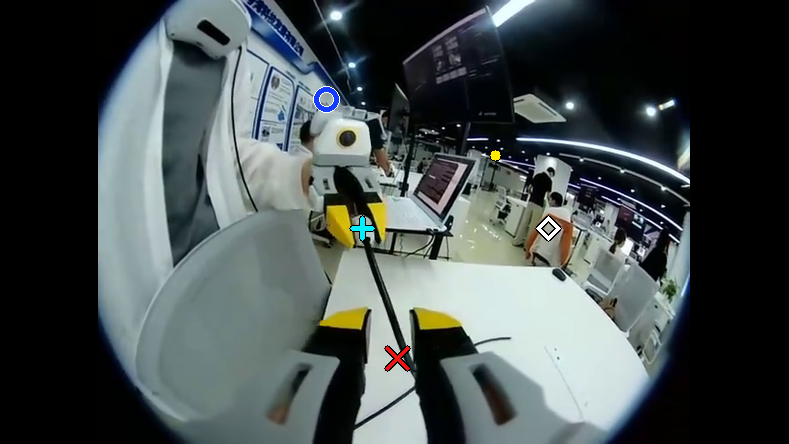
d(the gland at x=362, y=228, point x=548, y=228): 2.93 m.
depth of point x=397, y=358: 0.31 m.
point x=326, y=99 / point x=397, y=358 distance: 4.02 m.
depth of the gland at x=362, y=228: 0.18 m.
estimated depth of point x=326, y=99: 3.06 m.
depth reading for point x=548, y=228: 2.09 m.
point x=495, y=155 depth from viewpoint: 4.74 m.
